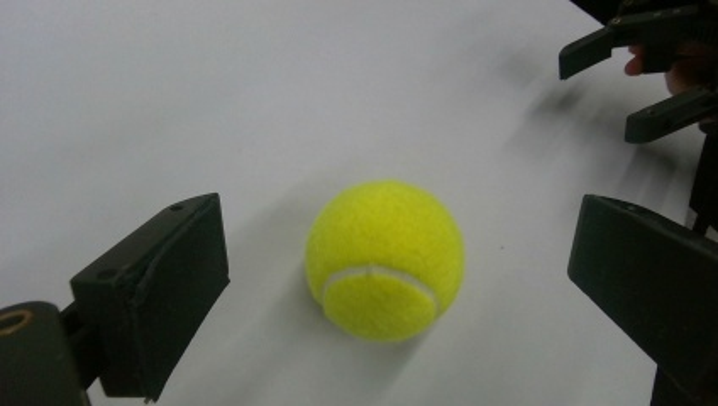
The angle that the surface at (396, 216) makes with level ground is 14°.
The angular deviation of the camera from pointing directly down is 34°.
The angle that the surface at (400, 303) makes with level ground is 47°.
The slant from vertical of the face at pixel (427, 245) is 74°.
